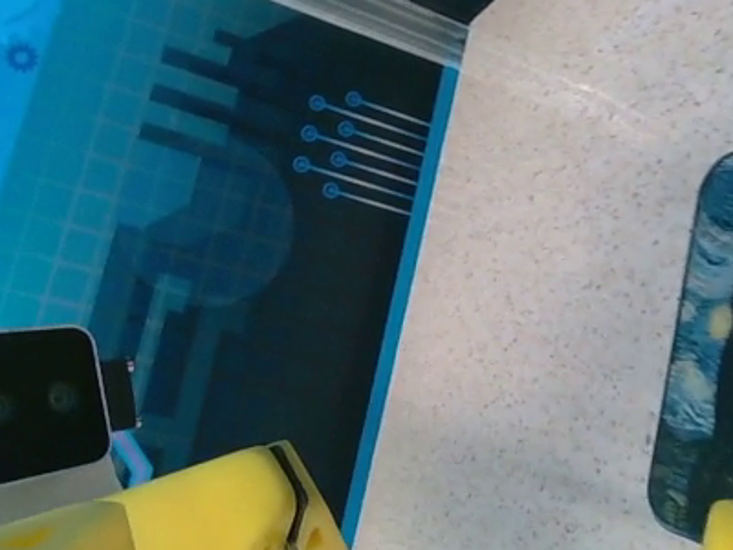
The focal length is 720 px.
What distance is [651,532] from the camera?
0.330 m

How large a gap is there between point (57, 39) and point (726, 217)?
695 mm

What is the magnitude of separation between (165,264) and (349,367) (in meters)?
0.224

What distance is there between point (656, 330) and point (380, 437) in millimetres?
397

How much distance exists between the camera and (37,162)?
72.0 cm

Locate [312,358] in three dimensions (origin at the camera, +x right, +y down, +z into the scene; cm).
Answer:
(-5.8, 9.1, 78.7)

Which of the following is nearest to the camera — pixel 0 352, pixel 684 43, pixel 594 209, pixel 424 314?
pixel 0 352

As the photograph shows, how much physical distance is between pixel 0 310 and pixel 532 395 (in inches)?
20.35

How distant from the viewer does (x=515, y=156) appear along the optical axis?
583 millimetres

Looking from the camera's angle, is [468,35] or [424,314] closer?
[424,314]

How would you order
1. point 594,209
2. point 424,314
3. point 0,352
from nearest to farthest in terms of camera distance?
1. point 0,352
2. point 594,209
3. point 424,314

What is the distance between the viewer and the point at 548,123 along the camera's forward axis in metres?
0.541

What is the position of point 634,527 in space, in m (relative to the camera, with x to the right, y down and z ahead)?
(0.131, 0.123, 0.341)

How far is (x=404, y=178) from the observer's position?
2.730ft

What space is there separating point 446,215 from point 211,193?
0.252 metres

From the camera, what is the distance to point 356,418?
0.795 m

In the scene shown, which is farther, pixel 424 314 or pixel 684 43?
pixel 424 314

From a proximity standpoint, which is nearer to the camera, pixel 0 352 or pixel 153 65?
pixel 0 352

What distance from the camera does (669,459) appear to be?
23.1cm

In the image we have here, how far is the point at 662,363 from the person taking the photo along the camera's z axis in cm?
35.4

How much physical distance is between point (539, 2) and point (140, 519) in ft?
1.930

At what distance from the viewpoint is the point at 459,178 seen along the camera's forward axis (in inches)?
27.33

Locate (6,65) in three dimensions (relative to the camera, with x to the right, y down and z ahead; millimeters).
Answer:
(-353, -206, 718)
